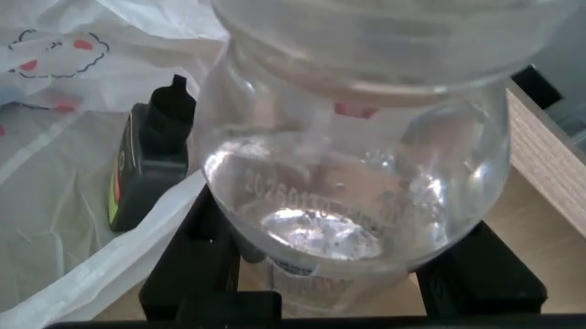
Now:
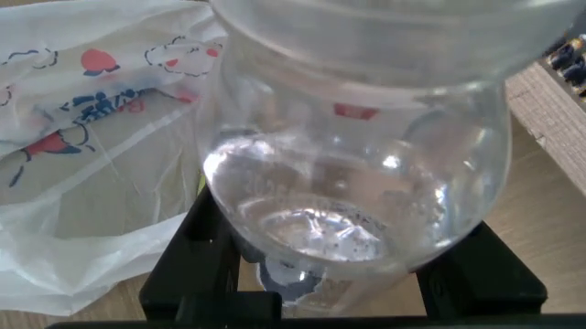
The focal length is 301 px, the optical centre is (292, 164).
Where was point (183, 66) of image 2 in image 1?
[47, 67]
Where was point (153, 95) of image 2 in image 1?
[16, 111]
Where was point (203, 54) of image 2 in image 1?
[70, 48]
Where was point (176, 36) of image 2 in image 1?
[21, 30]
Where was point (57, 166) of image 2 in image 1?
out of view
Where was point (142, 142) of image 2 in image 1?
[15, 175]
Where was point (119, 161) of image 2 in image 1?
out of view
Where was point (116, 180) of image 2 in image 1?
out of view
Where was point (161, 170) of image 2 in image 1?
[53, 203]
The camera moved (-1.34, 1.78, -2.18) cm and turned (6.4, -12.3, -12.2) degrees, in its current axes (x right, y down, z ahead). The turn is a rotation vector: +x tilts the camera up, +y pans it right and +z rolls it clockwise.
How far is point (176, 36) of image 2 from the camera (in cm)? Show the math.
Same point in image 1: (21, 30)
Lens distortion: small
With the camera's turn undone = (21, 30) rotated by (-6.4, 12.3, 12.2) degrees = (152, 45)
Disparity in x = 152 - 176 = -24 px
Pixels from centre = 152 - 292 = -140 px
Depth = (focal length * move right - pixels from centre * move ahead) / disparity = (301 * (-1.34) - (-140) * (-2.18)) / (-24) = (-403.34 - 305.2) / (-24) = -708.54 / (-24) = 29.5 cm
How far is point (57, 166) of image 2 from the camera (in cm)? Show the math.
Same point in image 1: out of view, so can't triangulate
Depth ≈ 24.1 cm
